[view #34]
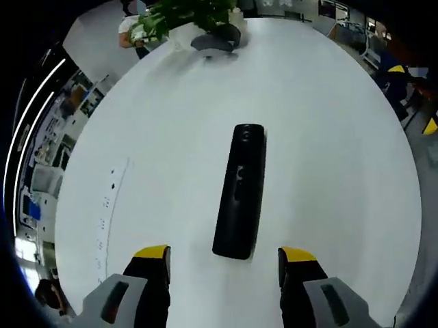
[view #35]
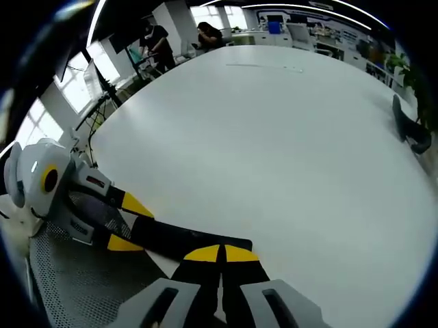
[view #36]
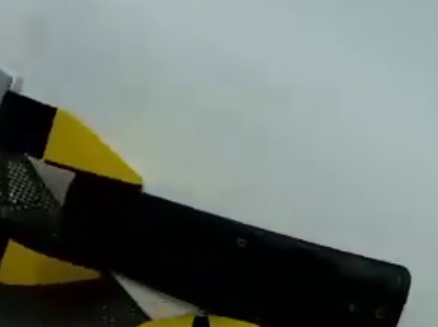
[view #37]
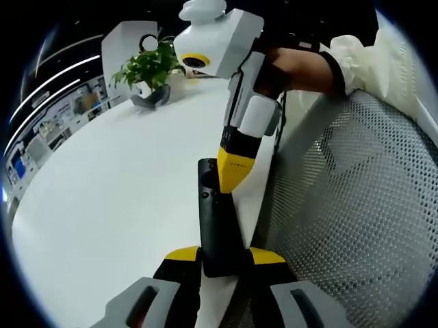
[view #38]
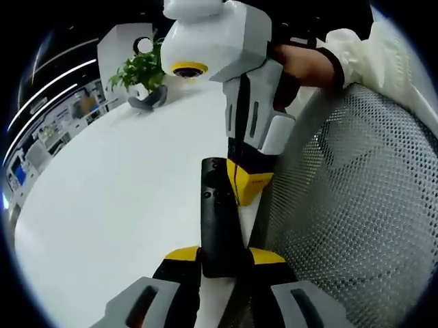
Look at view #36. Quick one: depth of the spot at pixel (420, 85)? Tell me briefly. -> Its depth is about 146 mm.
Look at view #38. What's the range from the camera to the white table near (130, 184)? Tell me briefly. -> That's 198 mm.
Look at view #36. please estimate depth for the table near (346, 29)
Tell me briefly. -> About 165 mm.
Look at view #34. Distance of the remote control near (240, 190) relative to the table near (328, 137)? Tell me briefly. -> Somewhere around 152 mm.
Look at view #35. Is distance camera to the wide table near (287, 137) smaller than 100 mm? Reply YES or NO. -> NO.
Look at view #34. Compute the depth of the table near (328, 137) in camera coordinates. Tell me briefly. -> I'd say 166 mm.
